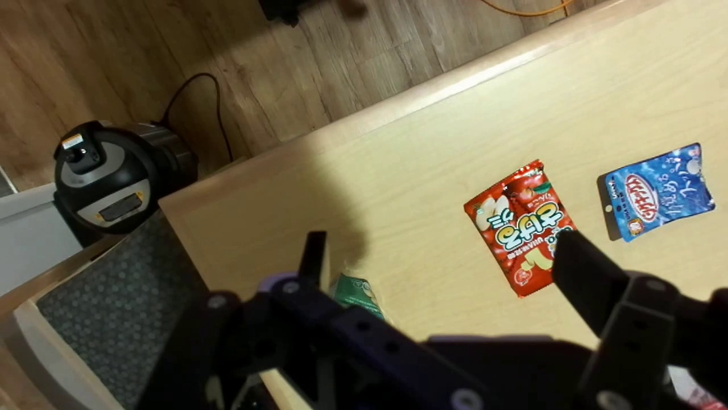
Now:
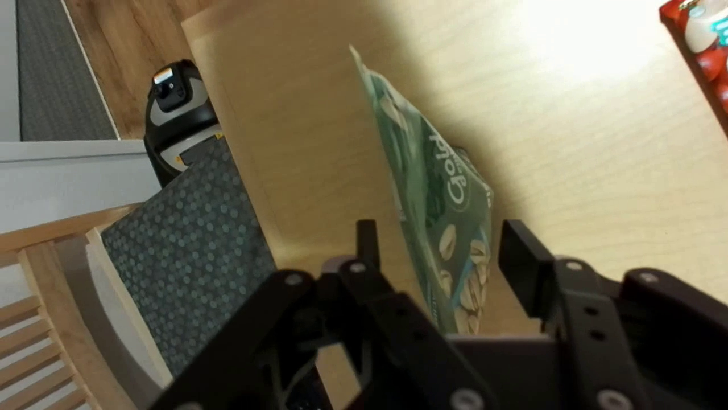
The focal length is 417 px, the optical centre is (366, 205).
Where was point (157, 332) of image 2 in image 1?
[111, 381]
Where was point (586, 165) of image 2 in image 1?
[434, 285]
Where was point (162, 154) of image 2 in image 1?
[79, 212]
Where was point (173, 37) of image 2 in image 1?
[62, 81]
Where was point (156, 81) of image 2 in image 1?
[64, 145]
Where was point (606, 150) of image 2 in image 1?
[443, 277]
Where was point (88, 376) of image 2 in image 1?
out of view
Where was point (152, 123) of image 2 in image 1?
[65, 185]
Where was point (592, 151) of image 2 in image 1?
[436, 278]
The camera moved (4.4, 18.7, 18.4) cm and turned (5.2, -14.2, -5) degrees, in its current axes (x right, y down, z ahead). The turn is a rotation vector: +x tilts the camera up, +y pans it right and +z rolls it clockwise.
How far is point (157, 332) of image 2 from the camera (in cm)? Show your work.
Match in image 1: (111, 381)
Lens distortion: small
Without the rotation = (111, 381) rotated by (-5.2, 14.2, 5) degrees = (216, 387)
Disparity in x = 216 - 157 = 59 px
Pixels from centre = 216 - 366 = -150 px
Depth = (focal length * move right - pixels from centre * move ahead) / disparity = (417 * 4.4 - (-150) * 18.4) / 59 = (1834.8 - (-2760)) / 59 = 4594.8 / 59 = 77.9 cm
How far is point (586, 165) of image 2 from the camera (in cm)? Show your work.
Match in image 1: (434, 285)
Lens distortion: small
Without the rotation = (434, 285) rotated by (-5.2, 14.2, 5) degrees = (540, 344)
Disparity in y = 344 - 165 = 179 px
Pixels from centre = 344 - 205 = 139 px
Depth = (focal length * move down - pixels from centre * move ahead) / disparity = (417 * 18.7 - 139 * 18.4) / 179 = (7797.9 - 2557.6) / 179 = 5240.3 / 179 = 29.3 cm
